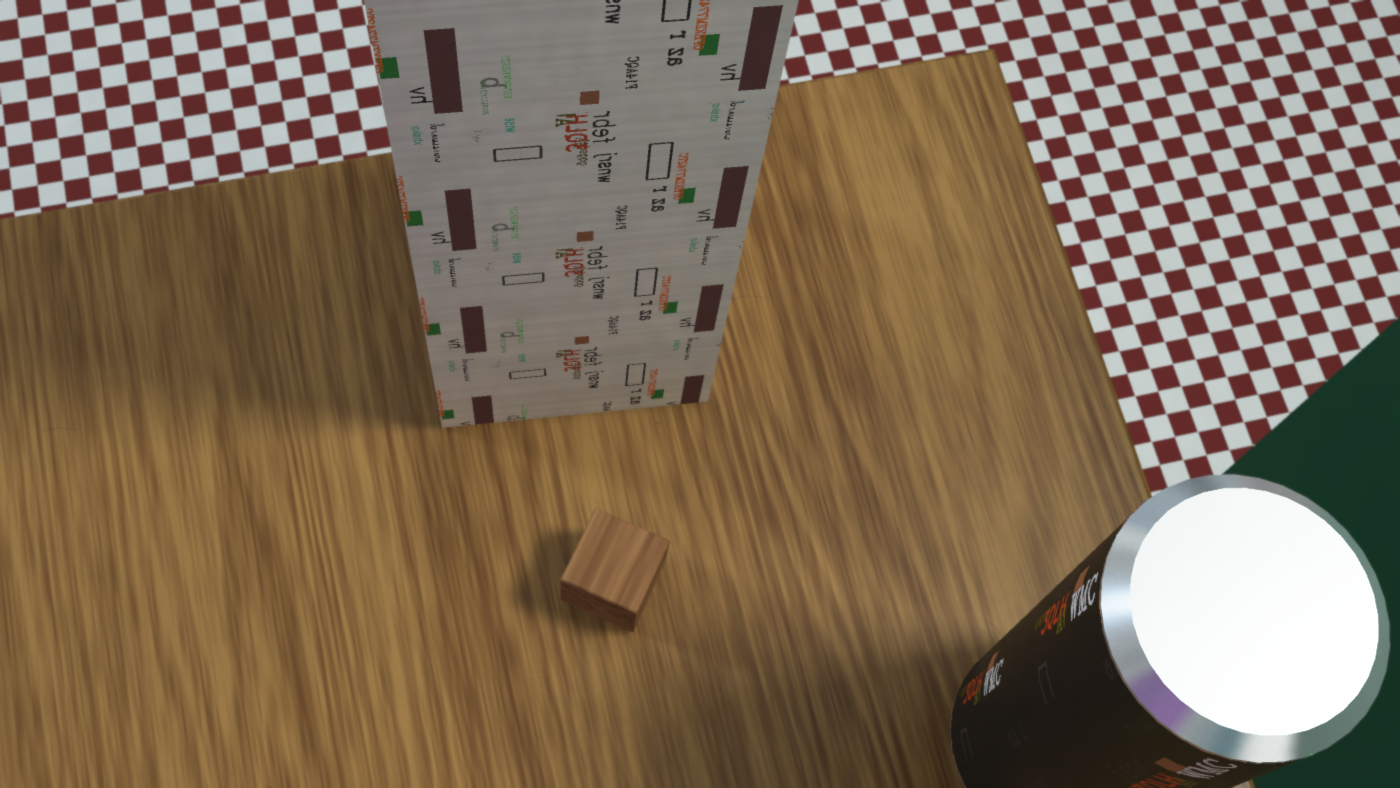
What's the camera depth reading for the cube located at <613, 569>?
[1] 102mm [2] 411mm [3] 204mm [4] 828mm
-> 2
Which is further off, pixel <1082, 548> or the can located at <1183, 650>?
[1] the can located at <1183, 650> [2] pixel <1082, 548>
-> 2
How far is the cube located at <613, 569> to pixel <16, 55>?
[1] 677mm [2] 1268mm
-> 2
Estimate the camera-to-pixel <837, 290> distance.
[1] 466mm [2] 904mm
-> 1
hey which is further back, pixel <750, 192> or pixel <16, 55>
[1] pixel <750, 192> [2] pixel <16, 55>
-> 2
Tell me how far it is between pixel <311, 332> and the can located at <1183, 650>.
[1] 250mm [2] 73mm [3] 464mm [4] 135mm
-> 1
